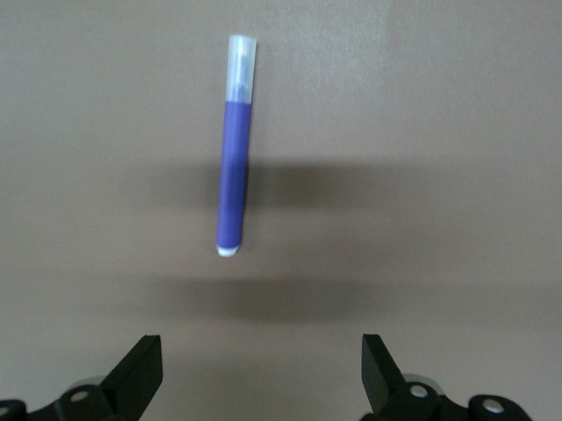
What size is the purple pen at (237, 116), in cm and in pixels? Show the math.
Actual size ≈ 13.2 cm
Edges: (228, 256), (243, 35)
Apparent size = √((243 − 228)² + (256 − 35)²) = 222 px
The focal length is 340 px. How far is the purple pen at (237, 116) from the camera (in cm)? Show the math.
Distance = focal length × actual size ÷ apparent size = 340 × 13.2 ÷ 222 = 20.2 cm
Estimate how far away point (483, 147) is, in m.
0.201
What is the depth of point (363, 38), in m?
0.189
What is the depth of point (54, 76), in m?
0.207
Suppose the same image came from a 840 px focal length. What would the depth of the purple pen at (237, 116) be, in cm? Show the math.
Distance = focal length × actual size ÷ apparent size = 840 × 13.2 ÷ 222 = 49.9 cm
